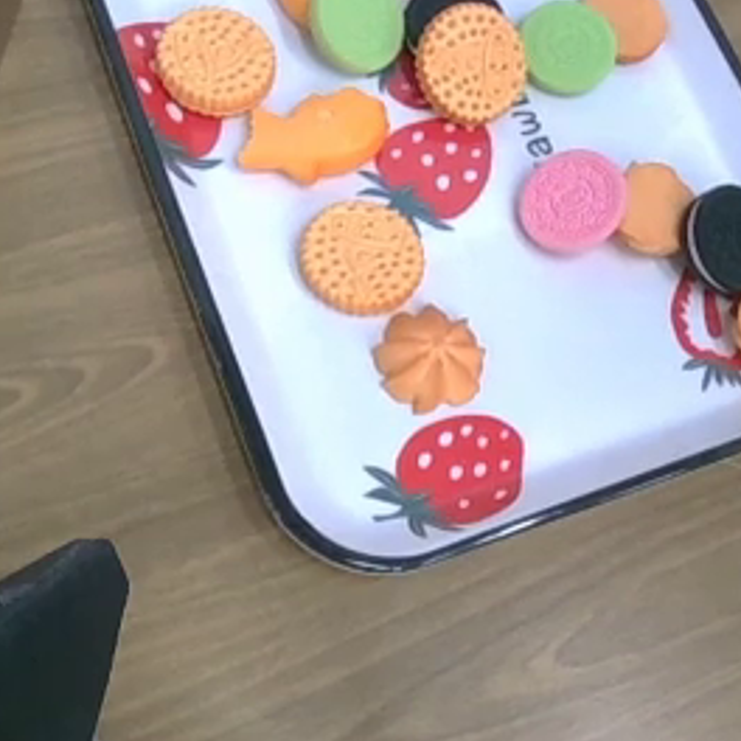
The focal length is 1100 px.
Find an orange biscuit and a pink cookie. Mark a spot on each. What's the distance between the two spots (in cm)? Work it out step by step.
Orange biscuit: pixel (357, 251), depth ≈ 42.6 cm
Pink cookie: pixel (576, 200), depth ≈ 44.9 cm
Gap in the image plane ≈ 9.1 cm
Depth gap = 44.9 − 42.6 = 2.3 cm
Straight-line distance = √(gap in the image plane² + depth gap²) = √(9.1² + 2.3²) = 9.4 cm
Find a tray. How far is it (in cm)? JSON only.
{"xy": [618, 391], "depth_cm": 44.1}
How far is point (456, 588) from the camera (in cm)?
40.4
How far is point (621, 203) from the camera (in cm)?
44.6
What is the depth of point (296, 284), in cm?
42.7
